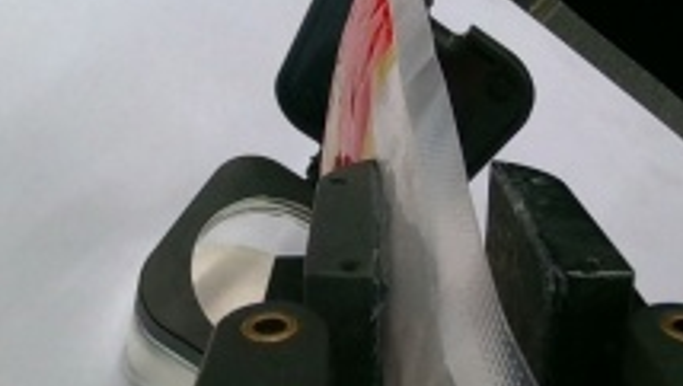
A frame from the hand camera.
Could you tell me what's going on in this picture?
Two black gripper jaws are in the foreground, with a thin, shiny packet-like item standing between them. Behind them, black objects with rounded corners rest on a plain white surface. A dark area shows in the upper right corner.
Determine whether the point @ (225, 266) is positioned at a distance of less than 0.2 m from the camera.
No.
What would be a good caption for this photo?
A thin, shiny packet with red markings stands between two black gripper jaws over a white surface.
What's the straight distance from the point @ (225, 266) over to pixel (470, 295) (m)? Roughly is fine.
Just about 0.24 m.
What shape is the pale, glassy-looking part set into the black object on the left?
Round, partly hidden by the gripper
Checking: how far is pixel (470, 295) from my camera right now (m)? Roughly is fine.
Roughly 0.08 m from the viewpoint.
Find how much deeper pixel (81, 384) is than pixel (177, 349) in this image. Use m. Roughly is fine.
0.06 m more distance.
